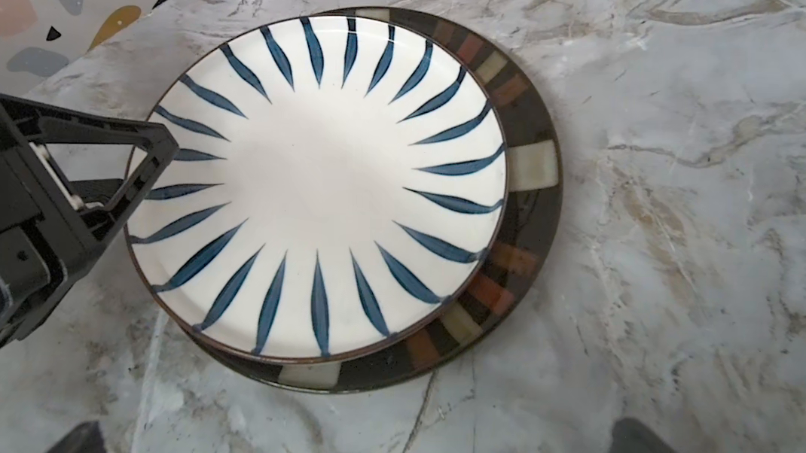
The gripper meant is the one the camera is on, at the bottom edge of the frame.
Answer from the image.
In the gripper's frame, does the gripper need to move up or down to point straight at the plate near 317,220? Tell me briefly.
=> Move the gripper down.
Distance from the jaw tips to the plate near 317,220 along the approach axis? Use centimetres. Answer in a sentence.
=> Depth-wise, along the approach, the plate near 317,220 lies in front of the fingers by 15.5 cm.
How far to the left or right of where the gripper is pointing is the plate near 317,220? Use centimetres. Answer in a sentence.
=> In the left-right direction, the plate near 317,220 is displaced from the claw by 2.3 cm to the left.
